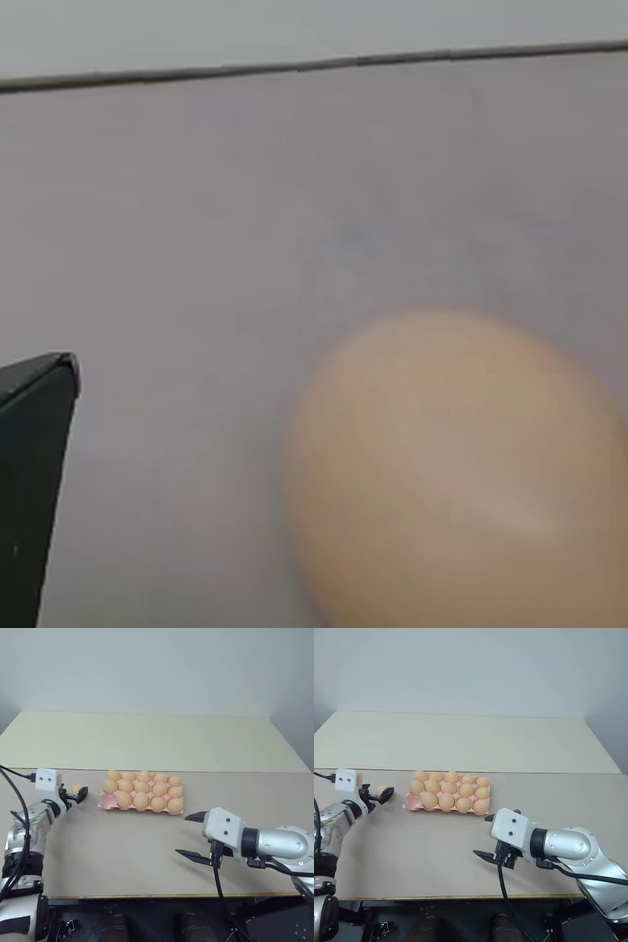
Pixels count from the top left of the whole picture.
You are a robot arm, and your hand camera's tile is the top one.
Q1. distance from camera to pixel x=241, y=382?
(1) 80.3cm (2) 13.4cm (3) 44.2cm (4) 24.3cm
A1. 2

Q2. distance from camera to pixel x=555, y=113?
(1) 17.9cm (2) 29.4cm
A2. 1

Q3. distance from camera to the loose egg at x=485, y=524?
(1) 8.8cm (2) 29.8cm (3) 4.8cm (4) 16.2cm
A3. 1

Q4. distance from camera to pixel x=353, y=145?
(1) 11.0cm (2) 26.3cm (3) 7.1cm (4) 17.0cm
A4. 4

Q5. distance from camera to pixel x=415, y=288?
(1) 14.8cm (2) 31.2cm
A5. 1

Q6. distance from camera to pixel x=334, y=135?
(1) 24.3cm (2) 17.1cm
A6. 2

